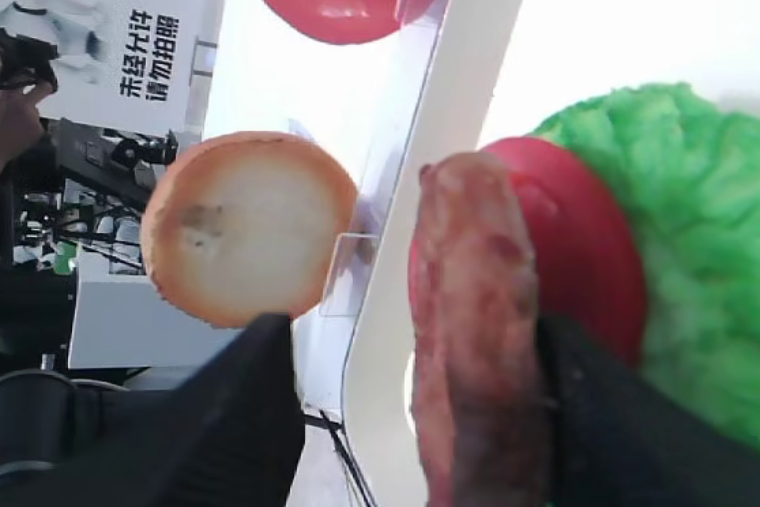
left or right the patty at (478, 364) ... Right
